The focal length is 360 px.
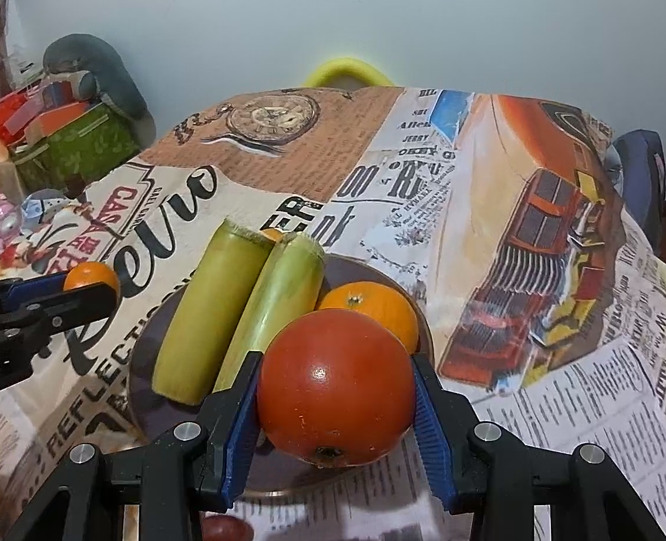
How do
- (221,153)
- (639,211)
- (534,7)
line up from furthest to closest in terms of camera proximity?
(639,211)
(534,7)
(221,153)

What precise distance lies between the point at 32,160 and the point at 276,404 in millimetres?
1638

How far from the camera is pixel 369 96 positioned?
502 millimetres

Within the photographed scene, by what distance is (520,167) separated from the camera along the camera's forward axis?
1.048 ft

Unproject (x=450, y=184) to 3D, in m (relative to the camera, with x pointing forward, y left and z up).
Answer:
(0.330, -0.112, 0.083)

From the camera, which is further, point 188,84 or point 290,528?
point 188,84

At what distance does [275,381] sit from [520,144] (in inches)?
14.73

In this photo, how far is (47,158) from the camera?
1.049 metres

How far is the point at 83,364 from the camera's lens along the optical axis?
0.236 meters

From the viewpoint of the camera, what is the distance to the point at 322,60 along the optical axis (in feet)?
3.598

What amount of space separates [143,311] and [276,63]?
1.154m

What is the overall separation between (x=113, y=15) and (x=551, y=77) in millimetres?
1700

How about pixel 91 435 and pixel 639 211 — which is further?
pixel 639 211

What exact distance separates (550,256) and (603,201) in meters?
0.127

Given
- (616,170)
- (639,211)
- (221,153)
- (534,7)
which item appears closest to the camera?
(221,153)

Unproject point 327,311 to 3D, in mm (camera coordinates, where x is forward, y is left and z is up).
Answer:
(106, 2, -12)

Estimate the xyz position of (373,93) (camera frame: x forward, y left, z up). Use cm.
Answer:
(51.0, -6.2, 27.2)

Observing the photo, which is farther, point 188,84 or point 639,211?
point 188,84

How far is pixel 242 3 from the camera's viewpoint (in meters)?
0.986

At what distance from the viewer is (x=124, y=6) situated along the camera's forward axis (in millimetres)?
1002

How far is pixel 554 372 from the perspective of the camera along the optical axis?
185 mm

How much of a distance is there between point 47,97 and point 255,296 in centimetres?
154.6

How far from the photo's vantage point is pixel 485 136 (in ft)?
1.204
